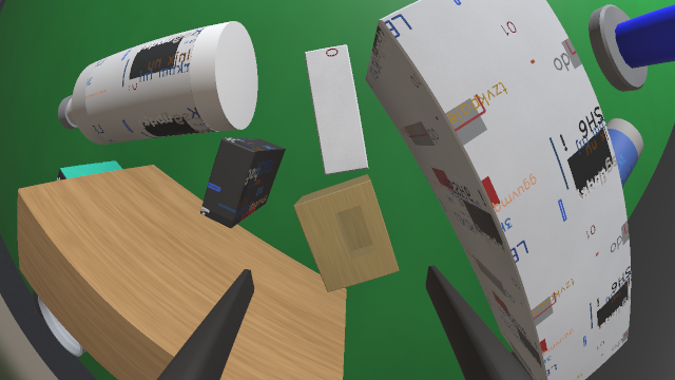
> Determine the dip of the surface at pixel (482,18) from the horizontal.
~0°
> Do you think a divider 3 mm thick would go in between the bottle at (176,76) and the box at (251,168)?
Yes
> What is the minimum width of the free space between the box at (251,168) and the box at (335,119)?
~26 mm
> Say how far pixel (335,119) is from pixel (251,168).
~62 mm
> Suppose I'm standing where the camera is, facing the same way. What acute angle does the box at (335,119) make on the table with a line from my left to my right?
~80°
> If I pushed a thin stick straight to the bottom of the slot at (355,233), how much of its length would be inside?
~14 mm
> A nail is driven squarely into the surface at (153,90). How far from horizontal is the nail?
~74°
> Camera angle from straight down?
~10°
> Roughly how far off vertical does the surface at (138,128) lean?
~33°
